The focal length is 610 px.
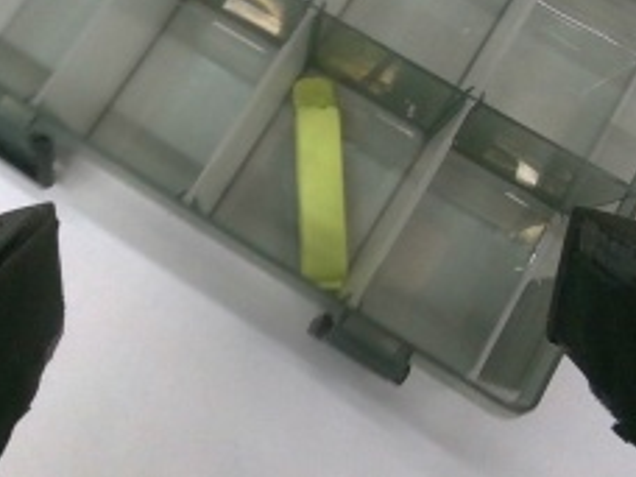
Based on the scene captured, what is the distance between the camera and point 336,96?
198mm

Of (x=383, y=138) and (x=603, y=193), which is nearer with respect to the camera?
(x=603, y=193)

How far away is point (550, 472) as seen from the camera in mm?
192

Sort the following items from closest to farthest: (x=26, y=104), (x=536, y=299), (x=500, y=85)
(x=26, y=104) < (x=536, y=299) < (x=500, y=85)

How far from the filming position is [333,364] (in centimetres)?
19.0

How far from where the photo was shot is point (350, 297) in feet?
0.502

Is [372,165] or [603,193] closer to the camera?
[603,193]

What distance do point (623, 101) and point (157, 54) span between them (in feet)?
0.507

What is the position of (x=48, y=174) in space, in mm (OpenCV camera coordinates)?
(-82, -19, 175)

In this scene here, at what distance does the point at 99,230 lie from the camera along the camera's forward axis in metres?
0.187

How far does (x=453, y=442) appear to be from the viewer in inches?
7.51

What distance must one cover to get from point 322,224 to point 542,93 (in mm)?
88

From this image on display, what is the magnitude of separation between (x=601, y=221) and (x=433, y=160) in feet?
0.236

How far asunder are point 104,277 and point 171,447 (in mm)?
56

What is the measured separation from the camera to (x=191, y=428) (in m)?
0.184

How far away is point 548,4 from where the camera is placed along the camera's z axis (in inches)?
8.23

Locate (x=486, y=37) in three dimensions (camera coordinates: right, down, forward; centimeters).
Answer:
(5.6, -6.7, 20.7)

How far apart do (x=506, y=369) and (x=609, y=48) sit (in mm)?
118

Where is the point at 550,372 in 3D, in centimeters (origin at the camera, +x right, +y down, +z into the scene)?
(5.6, 3.2, 15.7)

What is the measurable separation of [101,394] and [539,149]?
5.70 inches

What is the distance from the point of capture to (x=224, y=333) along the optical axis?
188mm

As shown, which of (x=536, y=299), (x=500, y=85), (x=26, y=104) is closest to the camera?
(x=26, y=104)

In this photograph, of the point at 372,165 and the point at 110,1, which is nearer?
the point at 110,1
